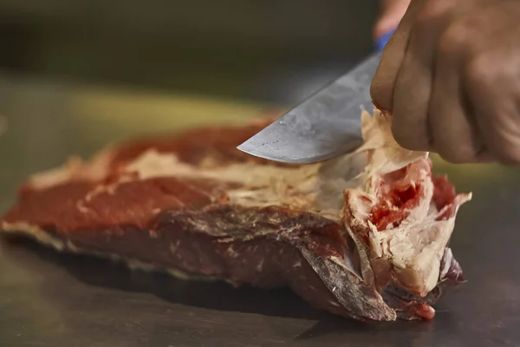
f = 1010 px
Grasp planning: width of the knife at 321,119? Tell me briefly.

The knife at 321,119: about 4.4 cm.

